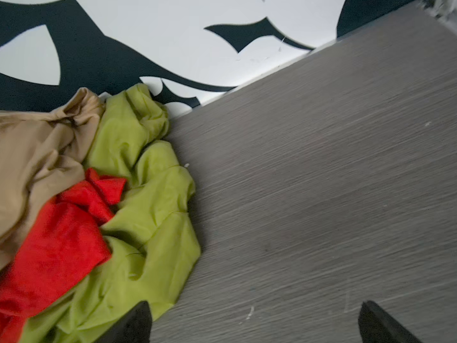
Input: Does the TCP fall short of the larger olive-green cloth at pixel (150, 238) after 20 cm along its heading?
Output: No
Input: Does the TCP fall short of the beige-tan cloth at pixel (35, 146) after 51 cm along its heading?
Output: No
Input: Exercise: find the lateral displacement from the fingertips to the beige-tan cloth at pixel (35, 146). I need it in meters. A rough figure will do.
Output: Left by 0.29 m
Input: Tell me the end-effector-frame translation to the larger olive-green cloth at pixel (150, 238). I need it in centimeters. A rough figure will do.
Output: Left by 12 cm; down by 7 cm; forward by 14 cm
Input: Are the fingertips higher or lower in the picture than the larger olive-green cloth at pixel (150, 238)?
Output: Lower
